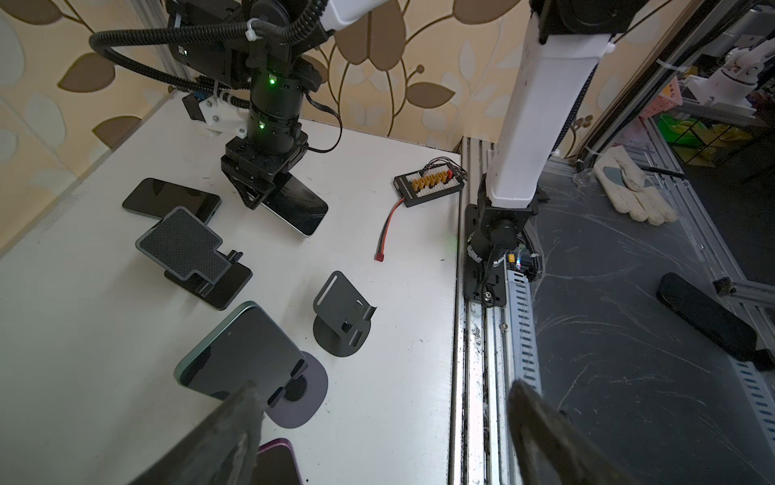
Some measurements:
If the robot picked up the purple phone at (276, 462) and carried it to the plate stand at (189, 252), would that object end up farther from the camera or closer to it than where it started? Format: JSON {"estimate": "farther"}
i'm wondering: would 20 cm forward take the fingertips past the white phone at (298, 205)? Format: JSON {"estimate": false}
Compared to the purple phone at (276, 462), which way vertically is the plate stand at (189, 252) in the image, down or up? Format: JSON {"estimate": "up"}
